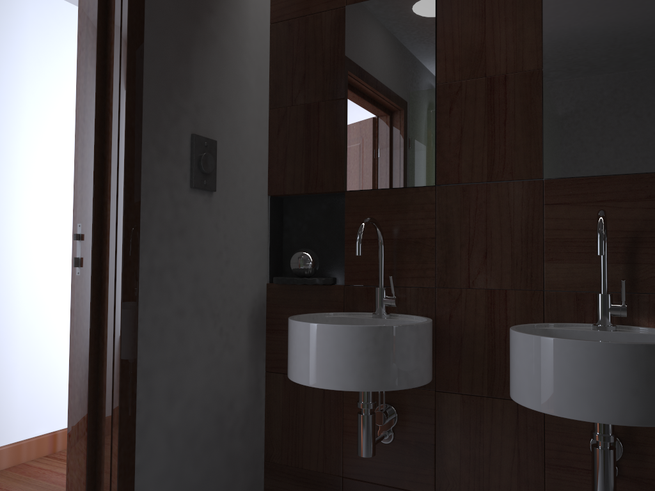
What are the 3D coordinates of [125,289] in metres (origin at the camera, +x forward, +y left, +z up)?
(1.47, 0.53, -0.12)

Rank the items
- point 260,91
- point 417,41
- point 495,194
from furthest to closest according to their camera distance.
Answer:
point 260,91 > point 417,41 > point 495,194

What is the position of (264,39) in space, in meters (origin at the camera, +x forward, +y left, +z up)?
(2.06, 0.23, 0.75)

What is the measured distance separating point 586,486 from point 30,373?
264cm

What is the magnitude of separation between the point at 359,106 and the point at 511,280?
0.75 metres

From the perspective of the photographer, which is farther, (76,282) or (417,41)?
(417,41)

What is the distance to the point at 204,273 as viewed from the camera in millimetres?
1753

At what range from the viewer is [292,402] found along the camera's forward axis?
198cm

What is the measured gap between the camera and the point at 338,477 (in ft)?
6.20

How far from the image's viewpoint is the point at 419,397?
177 cm

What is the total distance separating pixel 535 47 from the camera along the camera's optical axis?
1643 mm

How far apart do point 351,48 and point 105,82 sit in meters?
0.82

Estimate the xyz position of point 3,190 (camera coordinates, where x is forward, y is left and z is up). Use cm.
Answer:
(282, 161, 28)

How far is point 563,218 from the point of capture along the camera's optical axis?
1.59m

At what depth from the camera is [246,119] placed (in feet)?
6.41

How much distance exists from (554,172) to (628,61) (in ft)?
1.13

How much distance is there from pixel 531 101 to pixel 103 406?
4.76ft

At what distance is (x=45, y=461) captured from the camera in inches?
114

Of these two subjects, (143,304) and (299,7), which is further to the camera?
(299,7)

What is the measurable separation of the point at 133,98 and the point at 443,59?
3.07 feet

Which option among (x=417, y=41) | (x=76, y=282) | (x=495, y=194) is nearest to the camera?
(x=76, y=282)

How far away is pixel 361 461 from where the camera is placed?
1849 mm

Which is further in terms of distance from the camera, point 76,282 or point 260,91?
point 260,91
